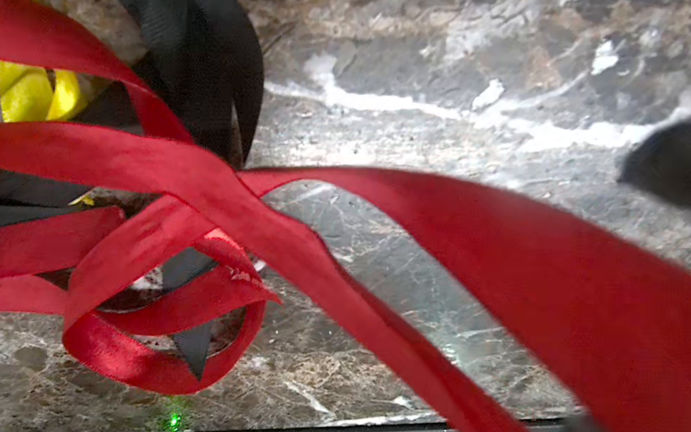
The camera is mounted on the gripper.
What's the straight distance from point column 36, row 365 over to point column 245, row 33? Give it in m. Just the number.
0.20

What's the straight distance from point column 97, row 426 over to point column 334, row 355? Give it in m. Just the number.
0.14

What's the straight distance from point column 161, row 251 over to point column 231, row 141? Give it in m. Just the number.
0.04

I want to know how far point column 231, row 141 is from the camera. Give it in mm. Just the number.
169

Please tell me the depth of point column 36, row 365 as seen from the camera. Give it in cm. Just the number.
23

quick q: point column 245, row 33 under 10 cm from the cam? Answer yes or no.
No.

